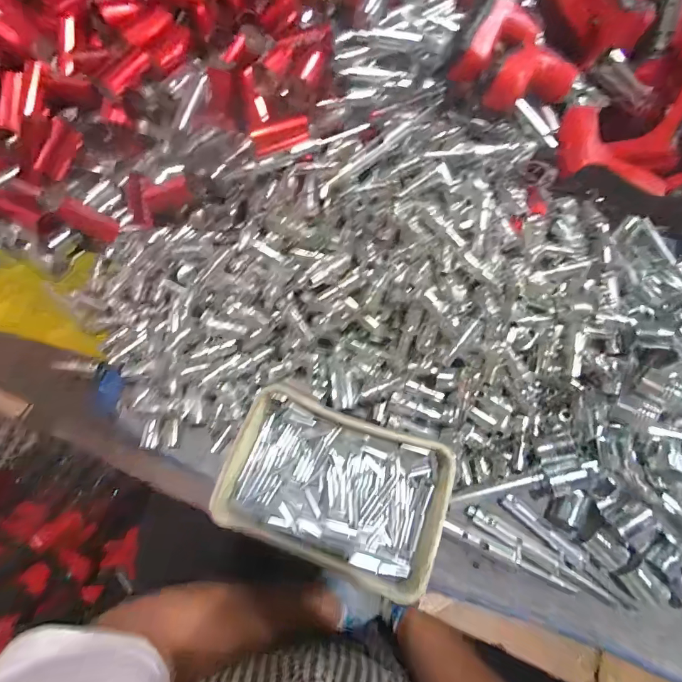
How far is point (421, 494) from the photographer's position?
15.31 inches

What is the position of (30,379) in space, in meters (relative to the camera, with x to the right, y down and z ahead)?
(-0.349, 0.043, 0.446)

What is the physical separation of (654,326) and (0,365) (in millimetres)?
732

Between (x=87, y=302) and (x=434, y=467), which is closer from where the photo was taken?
(x=434, y=467)

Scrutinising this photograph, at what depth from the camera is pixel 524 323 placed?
1.257 ft

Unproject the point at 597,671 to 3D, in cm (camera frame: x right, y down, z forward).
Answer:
(22.9, 29.4, 35.4)

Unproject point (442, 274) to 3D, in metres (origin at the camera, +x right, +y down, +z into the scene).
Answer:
(0.094, -0.062, 0.367)

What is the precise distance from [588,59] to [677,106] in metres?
0.107

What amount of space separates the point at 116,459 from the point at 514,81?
529mm

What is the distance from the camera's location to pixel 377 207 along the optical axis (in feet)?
1.273

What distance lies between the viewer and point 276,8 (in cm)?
45.8

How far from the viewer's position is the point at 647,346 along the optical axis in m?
0.407

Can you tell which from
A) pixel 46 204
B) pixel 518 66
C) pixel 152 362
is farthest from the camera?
pixel 46 204

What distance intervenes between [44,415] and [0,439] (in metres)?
0.535

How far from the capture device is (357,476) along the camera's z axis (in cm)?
40.0

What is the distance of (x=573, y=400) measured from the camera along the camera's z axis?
1.285 ft

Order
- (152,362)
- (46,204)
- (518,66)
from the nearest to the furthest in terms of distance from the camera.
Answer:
1. (518,66)
2. (152,362)
3. (46,204)

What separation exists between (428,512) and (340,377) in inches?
6.10

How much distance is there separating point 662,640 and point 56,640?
50.1 cm

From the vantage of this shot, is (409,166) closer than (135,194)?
Yes

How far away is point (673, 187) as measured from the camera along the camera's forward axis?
1.372 ft

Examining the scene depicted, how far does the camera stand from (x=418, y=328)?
0.395 meters
